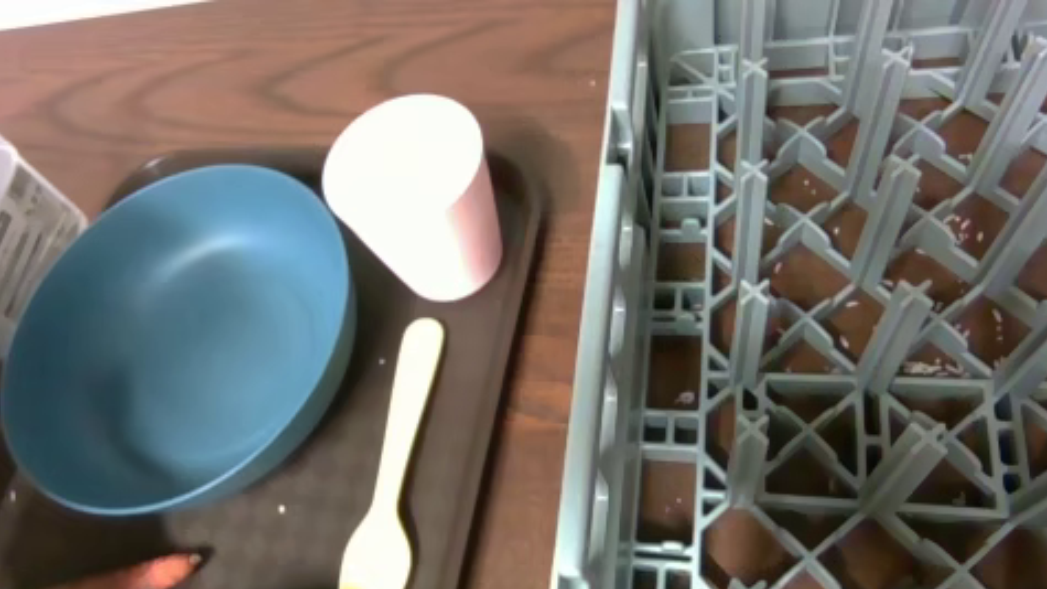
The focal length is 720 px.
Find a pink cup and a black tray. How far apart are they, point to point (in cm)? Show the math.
Pink cup: at (408, 190), depth ≈ 32.7 cm
Black tray: at (276, 530), depth ≈ 35.8 cm
Offset across the image ≈ 17.6 cm
Depth offset = 35.8 - 32.7 = 3.1 cm
Straight-line distance = √(offset across the image² + depth offset²) = √(17.6² + 3.1²) = 17.9 cm
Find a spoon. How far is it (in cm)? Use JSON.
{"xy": [375, 570], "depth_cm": 33.1}
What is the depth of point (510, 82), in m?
0.45
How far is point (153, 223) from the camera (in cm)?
42.1
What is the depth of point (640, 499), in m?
0.32
